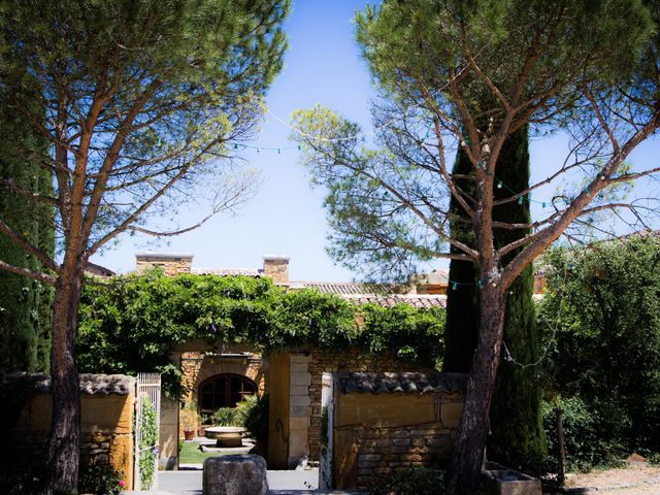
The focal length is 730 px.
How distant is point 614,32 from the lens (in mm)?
7520

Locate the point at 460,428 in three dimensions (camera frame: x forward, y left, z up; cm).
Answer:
(826, -148, -206)

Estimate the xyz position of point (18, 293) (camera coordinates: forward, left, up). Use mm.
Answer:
(10844, 4655, -685)

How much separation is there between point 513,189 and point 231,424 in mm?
12778

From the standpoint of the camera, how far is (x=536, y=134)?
9.52 metres

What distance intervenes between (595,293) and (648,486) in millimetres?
3287

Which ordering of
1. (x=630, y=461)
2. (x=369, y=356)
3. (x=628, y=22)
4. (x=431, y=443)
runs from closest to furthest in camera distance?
1. (x=628, y=22)
2. (x=431, y=443)
3. (x=630, y=461)
4. (x=369, y=356)

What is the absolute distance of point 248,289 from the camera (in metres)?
12.6

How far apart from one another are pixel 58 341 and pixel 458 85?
5478 millimetres

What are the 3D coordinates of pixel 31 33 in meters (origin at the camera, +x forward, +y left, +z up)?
(7.49, 3.08, 2.21)

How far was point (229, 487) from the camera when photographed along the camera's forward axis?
25.2 ft

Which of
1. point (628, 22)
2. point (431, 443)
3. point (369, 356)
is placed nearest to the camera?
point (628, 22)

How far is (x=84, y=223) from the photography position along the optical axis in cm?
819

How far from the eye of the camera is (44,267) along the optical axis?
11.7 meters

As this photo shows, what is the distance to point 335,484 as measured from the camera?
8758 millimetres

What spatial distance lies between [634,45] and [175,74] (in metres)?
4.81

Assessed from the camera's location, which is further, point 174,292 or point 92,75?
point 174,292

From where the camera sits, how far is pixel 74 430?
7.88m

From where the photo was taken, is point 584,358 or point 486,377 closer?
point 486,377

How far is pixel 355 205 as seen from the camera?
8.68 metres

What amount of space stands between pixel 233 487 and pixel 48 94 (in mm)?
4767

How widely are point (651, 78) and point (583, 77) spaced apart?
79cm
